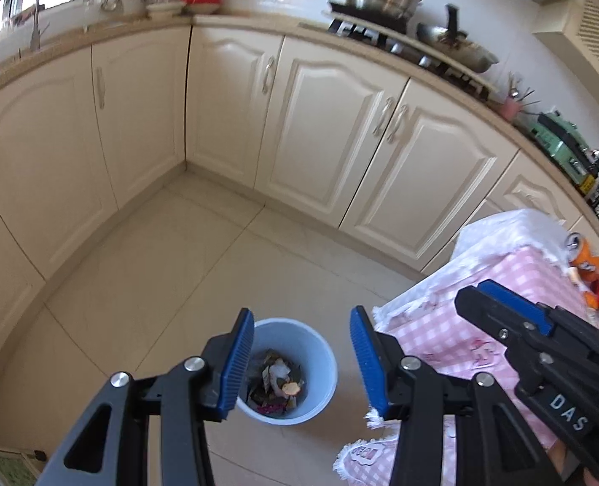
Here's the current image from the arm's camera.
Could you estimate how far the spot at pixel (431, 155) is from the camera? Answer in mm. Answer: 710
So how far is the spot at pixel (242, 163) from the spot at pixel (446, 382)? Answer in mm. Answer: 1093
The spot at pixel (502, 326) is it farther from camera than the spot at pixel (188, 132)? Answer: no
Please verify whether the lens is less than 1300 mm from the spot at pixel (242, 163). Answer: yes
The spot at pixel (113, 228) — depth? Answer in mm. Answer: 888
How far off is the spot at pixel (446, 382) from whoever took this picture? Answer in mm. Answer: 67
